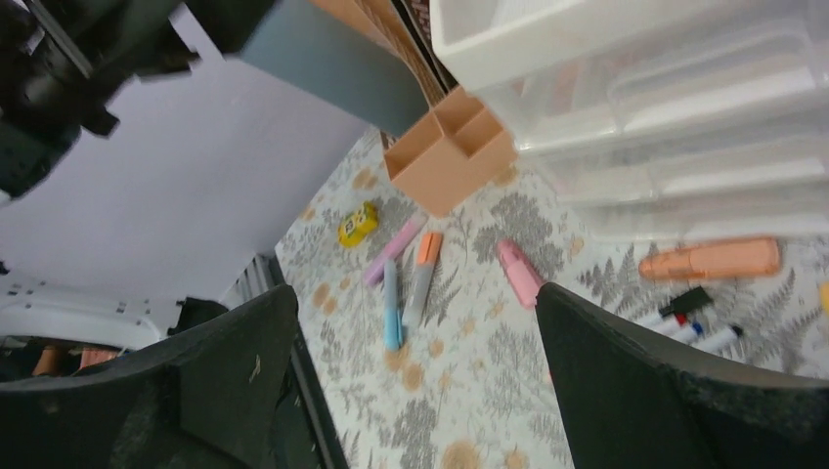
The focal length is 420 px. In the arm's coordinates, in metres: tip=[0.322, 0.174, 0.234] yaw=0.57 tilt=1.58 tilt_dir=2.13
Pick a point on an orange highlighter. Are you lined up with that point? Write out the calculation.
Orange highlighter: pixel (735, 258)
Going straight down, the gripper lands at: (643, 437)
Error right in the image ≈ 0.099 m
Error up in the image ≈ 0.093 m
Image right, in the arm's axes = (cos(yaw), sin(yaw)) = (cos(0.57), sin(0.57)) = (0.842, 0.540)
Image up, in the arm's axes = (-sin(yaw), cos(yaw)) = (-0.540, 0.842)
Move = error right × image right + error up × image up = 0.099 × (0.842, 0.540) + 0.093 × (-0.540, 0.842) = (0.033, 0.132) m
Target = tip + move = (0.322, 0.174) + (0.033, 0.132) = (0.355, 0.306) m
Distance to move = √(0.033² + 0.132²) = 0.136 m
Lined up (within 0.02 m)? 0.136 ≥ 0.02, so no
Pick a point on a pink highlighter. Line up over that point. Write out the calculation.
Pink highlighter: pixel (519, 271)
Going straight down, the gripper lands at: (643, 437)
Error right in the image ≈ -0.056 m
Error up in the image ≈ 0.155 m
Image right, in the arm's axes = (cos(yaw), sin(yaw)) = (cos(0.57), sin(0.57)) = (0.842, 0.540)
Image up, in the arm's axes = (-sin(yaw), cos(yaw)) = (-0.540, 0.842)
Move = error right × image right + error up × image up = -0.056 × (0.842, 0.540) + 0.155 × (-0.540, 0.842) = (-0.131, 0.100) m
Target = tip + move = (0.322, 0.174) + (-0.131, 0.100) = (0.191, 0.274) m
Distance to move = √((-0.131)² + 0.100²) = 0.165 m
Lined up to begin with (within 0.02 m)? 0.165 ≥ 0.02, so no
